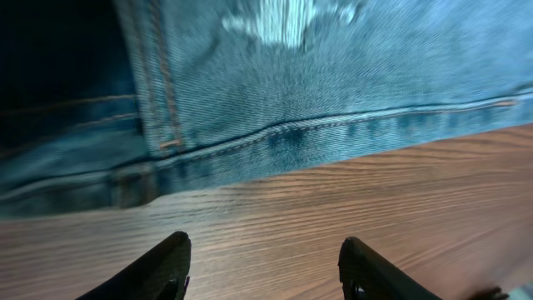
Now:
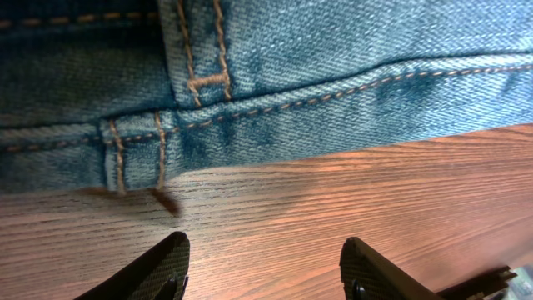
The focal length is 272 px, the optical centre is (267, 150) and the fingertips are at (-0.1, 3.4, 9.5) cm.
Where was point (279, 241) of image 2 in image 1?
[248, 260]
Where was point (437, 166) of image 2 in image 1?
[370, 189]
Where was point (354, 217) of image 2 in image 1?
[311, 237]
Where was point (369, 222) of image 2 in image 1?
[326, 241]
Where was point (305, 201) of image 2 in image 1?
[262, 223]
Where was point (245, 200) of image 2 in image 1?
[212, 224]
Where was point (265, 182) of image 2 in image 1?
[226, 208]
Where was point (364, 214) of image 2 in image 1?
[319, 233]
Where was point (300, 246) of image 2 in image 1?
[268, 265]
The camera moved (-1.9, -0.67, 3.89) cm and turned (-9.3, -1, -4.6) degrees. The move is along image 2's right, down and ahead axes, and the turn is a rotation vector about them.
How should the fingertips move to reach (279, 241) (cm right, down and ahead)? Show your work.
Match in image 1: (248, 260)
Lens distortion: small
Without the rotation = (248, 260) rotated by (9.3, 1, 4.6) degrees = (247, 210)
Disparity in x = 247 - 279 = -32 px
Pixels from centre = 247 - 267 = -20 px
Depth = (focal length * move right - pixels from centre * move ahead) / disparity = (272 * (-1.9) - (-20) * 3.89) / (-32) = (-516.8 - (-77.8)) / (-32) = -439 / (-32) = 13.7 cm
Right of the camera = (x - centre x) * depth / focal length = (279 - 267) * 13.7 / 272 = 0.6 cm
Down from the camera = (y - centre y) * depth / focal length = (241 - 150) * 13.7 / 272 = 4.6 cm
Offset = (right, down, depth) - fingertips = (0.6, 4.6, 13.7) - (-0.1, 3.4, 9.5) = (0.7, 1.2, 4.2) cm
Is that point where the fingertips would close? no
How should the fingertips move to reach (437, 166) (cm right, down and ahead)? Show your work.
Match in image 1: (370, 189)
Lens distortion: small
Without the rotation = (370, 189) rotated by (9.3, 1, 4.6) degrees = (372, 153)
Disparity in x = 372 - 437 = -65 px
Pixels from centre = 372 - 267 = 105 px
Depth = (focal length * move right - pixels from centre * move ahead) / disparity = (272 * (-1.9) - 105 * 3.89) / (-65) = (-516.8 - 408.45) / (-65) = -925.25 / (-65) = 14.2 cm
Right of the camera = (x - centre x) * depth / focal length = (437 - 267) * 14.2 / 272 = 8.9 cm
Down from the camera = (y - centre y) * depth / focal length = (166 - 150) * 14.2 / 272 = 0.8 cm
Offset = (right, down, depth) - fingertips = (8.9, 0.8, 14.2) - (-0.1, 3.4, 9.5) = (9.0, -2.6, 4.7) cm
Is that point where the fingertips would close? no
